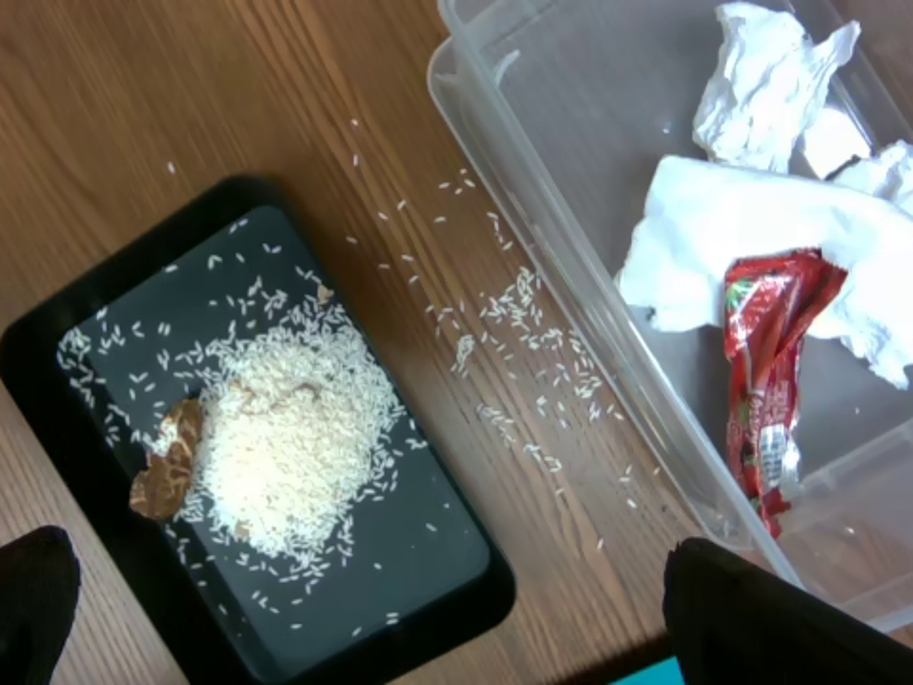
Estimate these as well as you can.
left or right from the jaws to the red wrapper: right
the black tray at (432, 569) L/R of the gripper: right
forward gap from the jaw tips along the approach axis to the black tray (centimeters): 19.5
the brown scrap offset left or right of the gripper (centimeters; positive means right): -11.9
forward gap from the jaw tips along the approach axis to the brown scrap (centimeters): 20.9
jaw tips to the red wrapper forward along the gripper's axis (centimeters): 19.1
